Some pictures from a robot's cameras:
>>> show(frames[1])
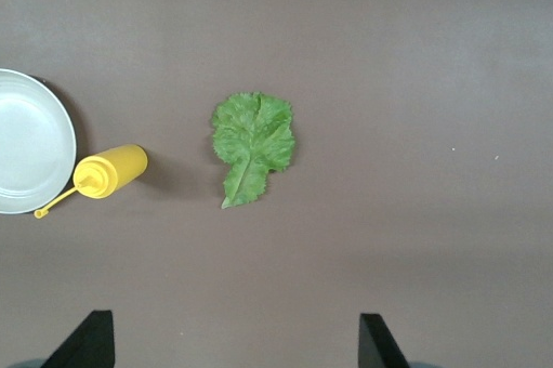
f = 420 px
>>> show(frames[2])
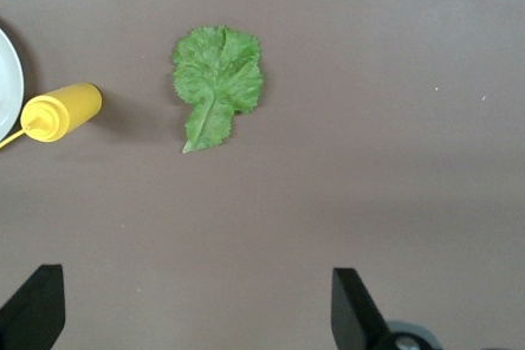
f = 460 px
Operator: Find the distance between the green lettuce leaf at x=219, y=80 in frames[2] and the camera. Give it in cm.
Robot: It's roughly 56.9 centimeters from the lens.
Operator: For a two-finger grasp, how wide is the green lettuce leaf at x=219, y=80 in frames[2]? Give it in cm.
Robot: Approximately 11.0 centimeters.
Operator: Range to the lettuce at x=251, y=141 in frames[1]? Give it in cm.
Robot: Roughly 56.9 centimeters.
